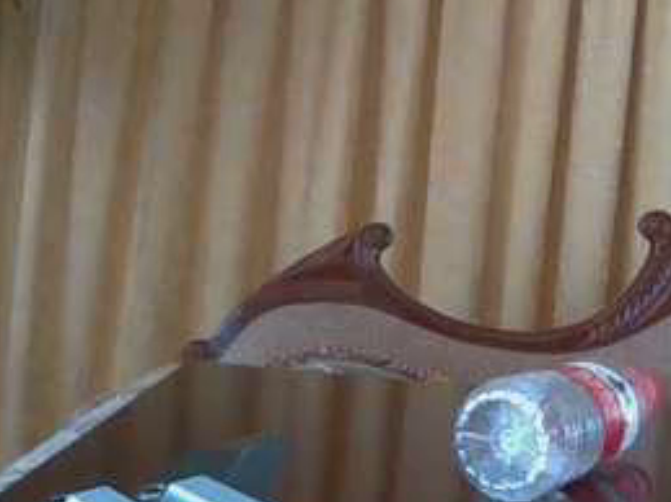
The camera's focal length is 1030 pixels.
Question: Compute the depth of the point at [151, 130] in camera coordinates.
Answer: 255.9 centimetres

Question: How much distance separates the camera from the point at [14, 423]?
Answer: 258.4 centimetres

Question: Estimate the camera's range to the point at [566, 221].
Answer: 247.9 centimetres

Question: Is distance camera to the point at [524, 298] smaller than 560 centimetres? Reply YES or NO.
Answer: YES

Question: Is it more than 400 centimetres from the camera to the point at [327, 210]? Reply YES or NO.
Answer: NO

